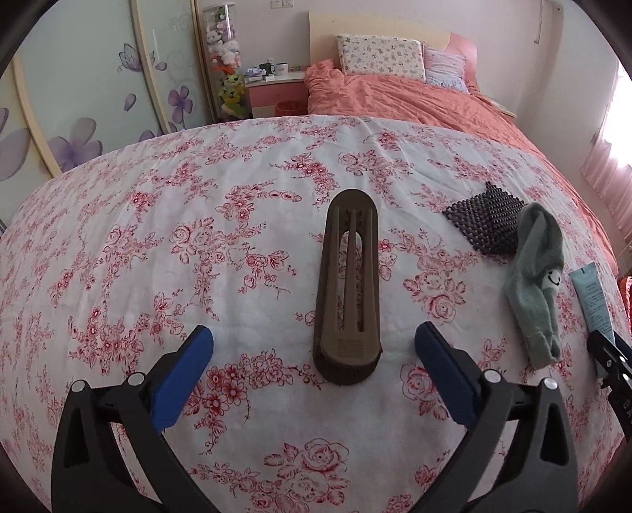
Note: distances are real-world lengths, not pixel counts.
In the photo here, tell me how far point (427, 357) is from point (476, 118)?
5.175 feet

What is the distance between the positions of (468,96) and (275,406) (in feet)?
7.002

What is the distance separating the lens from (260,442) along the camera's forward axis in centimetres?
8.2

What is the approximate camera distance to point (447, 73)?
1315 millimetres

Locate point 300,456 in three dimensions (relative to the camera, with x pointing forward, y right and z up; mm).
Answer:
(79, -6, -86)

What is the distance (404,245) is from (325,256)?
0.053m

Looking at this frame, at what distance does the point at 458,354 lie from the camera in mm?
76

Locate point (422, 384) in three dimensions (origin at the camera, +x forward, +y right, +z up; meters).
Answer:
(0.097, 0.051, -0.060)

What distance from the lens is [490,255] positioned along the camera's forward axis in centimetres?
14.0

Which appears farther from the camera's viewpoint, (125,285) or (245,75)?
(245,75)

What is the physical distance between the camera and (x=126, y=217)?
0.550ft

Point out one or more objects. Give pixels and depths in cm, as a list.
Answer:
- floral cloth (198,245): 14.7 cm

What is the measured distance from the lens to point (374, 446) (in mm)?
81

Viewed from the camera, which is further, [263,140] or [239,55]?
[239,55]

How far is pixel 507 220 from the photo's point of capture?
0.157 metres

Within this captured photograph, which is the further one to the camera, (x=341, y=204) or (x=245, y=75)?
(x=245, y=75)

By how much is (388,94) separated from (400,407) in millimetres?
1459

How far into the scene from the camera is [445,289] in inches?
4.97
